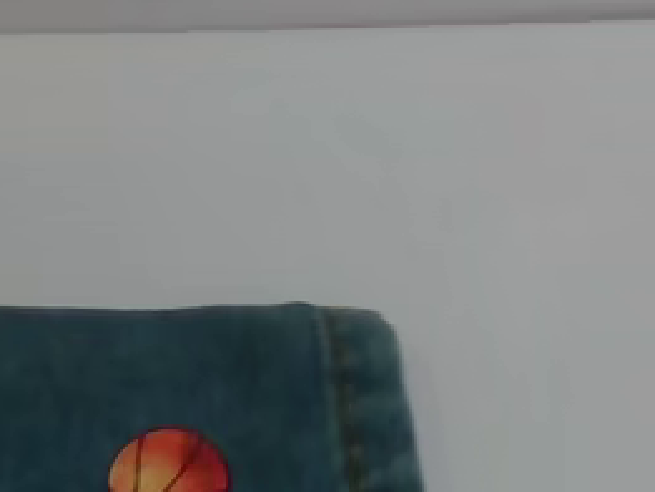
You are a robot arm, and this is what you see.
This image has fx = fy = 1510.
Estimate, in the real 3D scene, the distance from pixel x=412, y=342 to pixel x=357, y=166. [centimeters]
Around 6.5 cm.
I need the actual distance from pixel x=179, y=332 to pixel x=99, y=299, not the on-screen one. [centimeters]
Around 2.6 cm.
Which one is less deep in the scene, pixel x=558, y=109 or pixel x=470, y=430?
Pixel x=470, y=430.
Could you estimate how far pixel x=357, y=166 is from the camera, in centimeters?
Around 40.5 cm.
